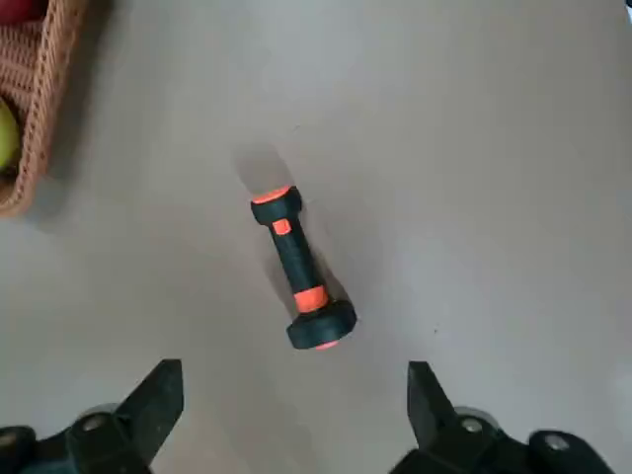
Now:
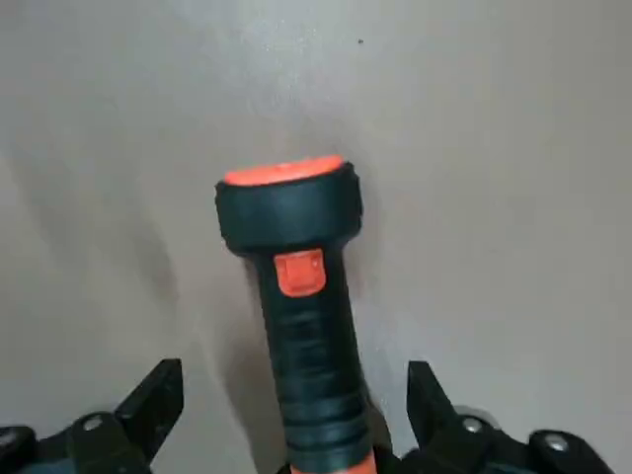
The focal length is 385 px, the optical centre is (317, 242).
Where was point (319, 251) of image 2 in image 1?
[285, 219]
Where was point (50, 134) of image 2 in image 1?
[184, 188]
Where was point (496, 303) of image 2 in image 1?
[380, 228]
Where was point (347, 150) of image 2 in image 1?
[300, 173]
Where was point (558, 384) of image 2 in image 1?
[419, 261]
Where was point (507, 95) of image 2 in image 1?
[365, 137]
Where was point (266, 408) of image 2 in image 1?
[287, 287]
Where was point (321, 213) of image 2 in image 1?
[284, 207]
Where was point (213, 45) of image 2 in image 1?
[239, 142]
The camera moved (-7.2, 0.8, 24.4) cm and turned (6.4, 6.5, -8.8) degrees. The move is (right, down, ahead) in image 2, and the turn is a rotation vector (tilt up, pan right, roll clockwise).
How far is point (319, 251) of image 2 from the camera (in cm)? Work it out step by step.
In image 1: (285, 219)
Lens distortion: small
With the camera's turn undone = (285, 219) rotated by (-6.4, -6.5, 8.8) degrees = (241, 254)
Shift in x = 241 - 319 = -78 px
Pixels from centre = 241 - 317 = -76 px
Depth = (focal length * move right - pixels from centre * move ahead) / shift = (385 * (-7.2) - (-76) * 24.4) / (-78) = (-2772 - (-1854.4)) / (-78) = -917.6 / (-78) = 11.8 cm
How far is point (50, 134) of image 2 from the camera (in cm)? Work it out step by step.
In image 1: (184, 188)
Lens distortion: small
With the camera's turn undone = (184, 188) rotated by (-6.4, -6.5, 8.8) degrees = (142, 206)
Shift in x = 142 - 50 = 92 px
Pixels from centre = 142 - 317 = -175 px
Depth = (focal length * move right - pixels from centre * move ahead) / shift = (385 * (-7.2) - (-175) * 24.4) / 92 = (-2772 - (-4270)) / 92 = 1498 / 92 = 16.3 cm
